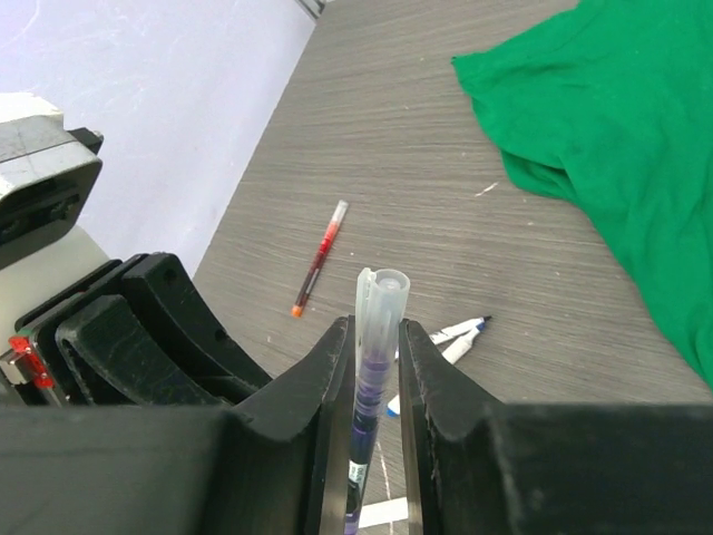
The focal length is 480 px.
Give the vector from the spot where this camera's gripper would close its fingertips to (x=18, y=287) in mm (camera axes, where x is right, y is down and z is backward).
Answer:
(-117, -13, -15)

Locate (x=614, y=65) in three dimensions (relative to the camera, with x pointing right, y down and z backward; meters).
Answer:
(0.214, -0.168, -0.386)

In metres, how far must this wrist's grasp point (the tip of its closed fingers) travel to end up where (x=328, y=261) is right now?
0.395

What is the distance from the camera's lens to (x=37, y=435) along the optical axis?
3.4 cm

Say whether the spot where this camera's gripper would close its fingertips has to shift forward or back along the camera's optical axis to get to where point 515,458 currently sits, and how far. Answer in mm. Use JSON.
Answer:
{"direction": "back", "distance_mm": 118}

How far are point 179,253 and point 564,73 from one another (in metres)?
0.583

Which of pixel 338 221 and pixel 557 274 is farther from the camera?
pixel 338 221

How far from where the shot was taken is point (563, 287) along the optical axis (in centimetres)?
35.9

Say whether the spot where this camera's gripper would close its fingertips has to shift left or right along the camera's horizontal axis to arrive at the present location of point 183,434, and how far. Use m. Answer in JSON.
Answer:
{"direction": "left", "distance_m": 0.018}

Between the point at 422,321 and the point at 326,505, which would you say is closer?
the point at 326,505

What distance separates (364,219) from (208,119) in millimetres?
368

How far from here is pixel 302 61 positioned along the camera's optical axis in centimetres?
77.2

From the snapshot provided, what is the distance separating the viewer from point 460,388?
0.089 metres

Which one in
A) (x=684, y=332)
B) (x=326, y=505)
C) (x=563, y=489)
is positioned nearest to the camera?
(x=563, y=489)

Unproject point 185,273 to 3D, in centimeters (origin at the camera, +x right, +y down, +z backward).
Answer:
(-7.0, 0.3, -20.2)

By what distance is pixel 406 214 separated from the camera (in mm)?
494

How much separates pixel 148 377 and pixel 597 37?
17.35 inches

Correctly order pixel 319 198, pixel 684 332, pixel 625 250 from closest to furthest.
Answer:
pixel 684 332
pixel 625 250
pixel 319 198

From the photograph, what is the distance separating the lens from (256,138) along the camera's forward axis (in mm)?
813

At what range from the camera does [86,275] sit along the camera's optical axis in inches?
7.42

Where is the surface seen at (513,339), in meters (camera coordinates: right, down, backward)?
(0.122, 0.056, -0.368)

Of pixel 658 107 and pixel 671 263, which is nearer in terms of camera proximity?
pixel 671 263

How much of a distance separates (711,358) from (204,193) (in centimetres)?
68.8

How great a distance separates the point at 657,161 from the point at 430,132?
248 mm

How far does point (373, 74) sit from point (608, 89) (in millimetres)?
329

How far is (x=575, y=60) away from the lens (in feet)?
1.354

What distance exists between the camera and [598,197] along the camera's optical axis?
32.4 cm
